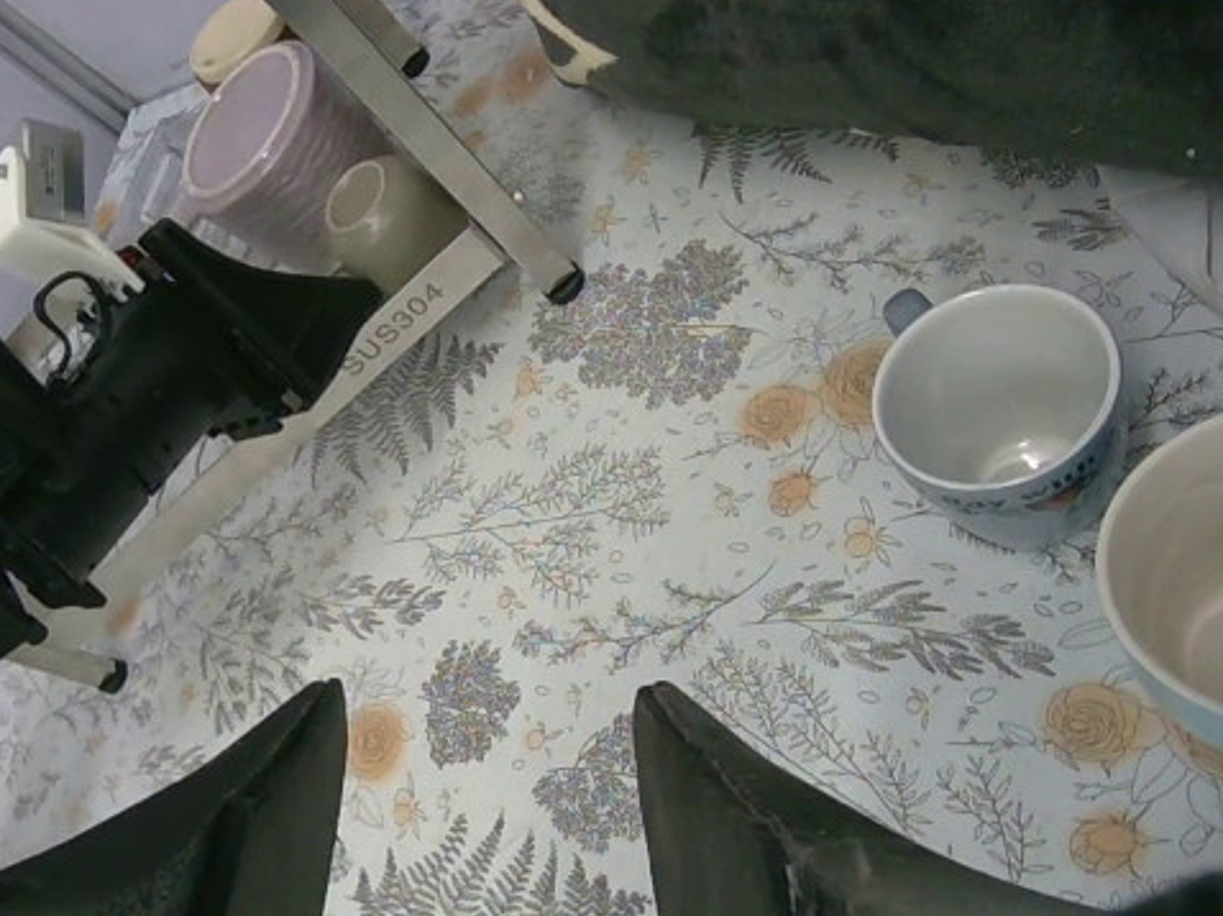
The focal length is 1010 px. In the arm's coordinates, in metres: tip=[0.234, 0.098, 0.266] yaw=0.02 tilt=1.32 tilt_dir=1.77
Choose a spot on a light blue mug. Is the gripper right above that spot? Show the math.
Light blue mug: at (1001, 423)
Going straight down, the gripper lands at: (931, 860)
Offset right in the picture ≈ 0.053 m
Offset up in the picture ≈ 0.142 m
Picture right, in the arm's axes = (cos(yaw), sin(yaw)) = (cos(0.02), sin(0.02)) = (1.000, 0.020)
Picture up, in the arm's axes = (-sin(yaw), cos(yaw)) = (-0.020, 1.000)
Move = offset right × picture right + offset up × picture up = 0.053 × (1.000, 0.020) + 0.142 × (-0.020, 1.000) = (0.050, 0.143) m
New position = tip + move = (0.234, 0.098) + (0.050, 0.143) = (0.284, 0.241) m
Distance to move = √(0.050² + 0.143²) = 0.151 m
Lined up (within 0.02 m)? 0.151 ≥ 0.02, so no
